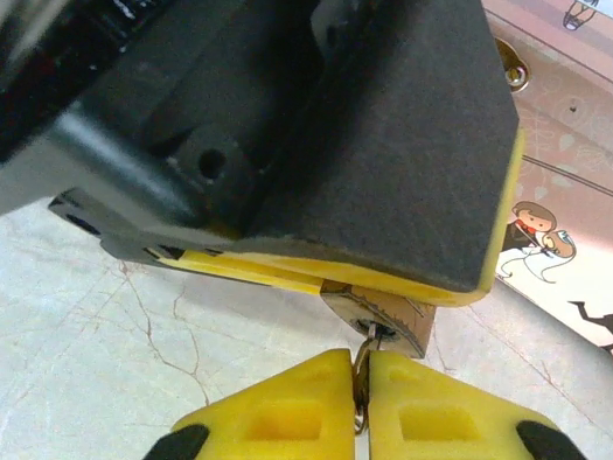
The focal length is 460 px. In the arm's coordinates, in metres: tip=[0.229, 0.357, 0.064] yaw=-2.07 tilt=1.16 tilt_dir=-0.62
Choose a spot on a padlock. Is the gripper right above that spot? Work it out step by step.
Padlock: at (391, 316)
Spot straight below the gripper: (361, 375)
Error right in the picture ≈ 0.002 m
Error up in the picture ≈ 0.005 m
Picture right, in the arm's axes = (cos(yaw), sin(yaw)) = (cos(-2.07), sin(-2.07)) = (-0.479, -0.878)
Picture up, in the arm's axes = (-sin(yaw), cos(yaw)) = (0.878, -0.479)
Move = error right × picture right + error up × picture up = 0.002 × (-0.479, -0.878) + 0.005 × (0.878, -0.479) = (0.003, -0.004) m
New position = tip + move = (0.229, 0.357) + (0.003, -0.004) = (0.232, 0.353) m
Distance to move = √(0.003² + (-0.004)²) = 0.005 m
Lined up (within 0.02 m)? 0.005 < 0.02, so yes
